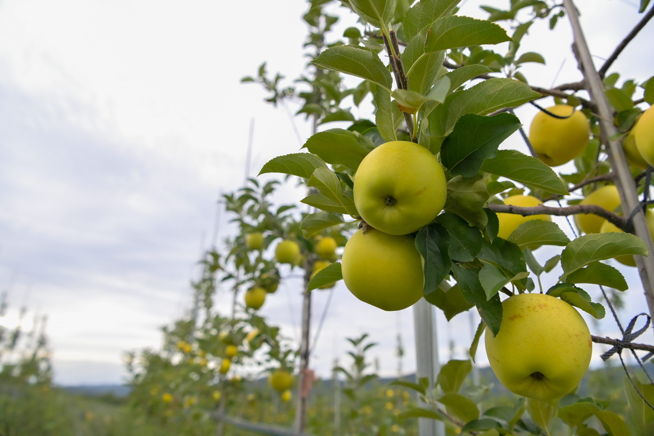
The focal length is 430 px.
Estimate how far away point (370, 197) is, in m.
0.339
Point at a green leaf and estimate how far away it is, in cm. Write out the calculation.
Position in the image: (488, 98)
Edges: (430, 120), (528, 86)
Size in pixels = √((528 - 430)² + (120 - 86)²) = 104 px
Physical size ≈ 8.2 cm
Distance = focal length · physical size / size in pixels = 430 · 8.2 / 104 = 33.9 cm
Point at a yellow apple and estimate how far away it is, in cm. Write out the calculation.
Position in the image: (539, 347)
Edges: (523, 293), (554, 398)
Size in pixels = √((554 - 523)² + (398 - 293)²) = 109 px
Physical size ≈ 8.5 cm
Distance = focal length · physical size / size in pixels = 430 · 8.5 / 109 = 33.5 cm
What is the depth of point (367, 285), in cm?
36.2
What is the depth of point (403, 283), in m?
0.361
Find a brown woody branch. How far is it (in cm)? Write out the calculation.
Position in the image: (562, 212)
Edges: (488, 206), (626, 218)
Size in pixels = √((626 - 488)² + (218 - 206)²) = 139 px
Physical size ≈ 13.5 cm
Distance = focal length · physical size / size in pixels = 430 · 13.5 / 139 = 41.8 cm
